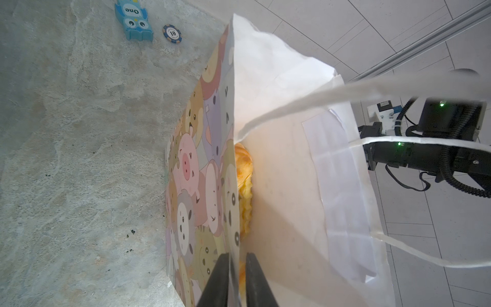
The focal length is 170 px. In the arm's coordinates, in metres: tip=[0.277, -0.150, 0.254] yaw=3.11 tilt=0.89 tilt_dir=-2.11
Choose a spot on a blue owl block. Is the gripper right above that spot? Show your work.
Blue owl block: at (134, 22)
Going straight down, the gripper lands at: (202, 245)
Error right in the image ~ -0.094 m
Error up in the image ~ 0.346 m
Image right, in the arm's axes = (cos(yaw), sin(yaw)) = (cos(3.11), sin(3.11)) = (-1.000, 0.032)
Image up, in the arm's axes = (-sin(yaw), cos(yaw)) = (-0.032, -1.000)
Move = error right * image right + error up * image up = -0.094 * (-1.000, 0.032) + 0.346 * (-0.032, -1.000) = (0.083, -0.349) m
New position = tip + move = (0.277, -0.150) + (0.083, -0.349) = (0.360, -0.499) m
Length of the move = sqrt(0.083**2 + (-0.349)**2) = 0.359 m
Lined up (within 0.02 m)? 0.359 >= 0.02, so no
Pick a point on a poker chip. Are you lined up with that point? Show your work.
Poker chip: at (172, 33)
Going straight down, the gripper lands at: (202, 245)
Error right in the image ~ -0.027 m
Error up in the image ~ 0.371 m
Image right, in the arm's axes = (cos(yaw), sin(yaw)) = (cos(3.11), sin(3.11)) = (-1.000, 0.032)
Image up, in the arm's axes = (-sin(yaw), cos(yaw)) = (-0.032, -1.000)
Move = error right * image right + error up * image up = -0.027 * (-1.000, 0.032) + 0.371 * (-0.032, -1.000) = (0.015, -0.372) m
New position = tip + move = (0.277, -0.150) + (0.015, -0.372) = (0.292, -0.522) m
Length of the move = sqrt(0.015**2 + (-0.372)**2) = 0.372 m
Lined up (within 0.02 m)? 0.372 >= 0.02, so no
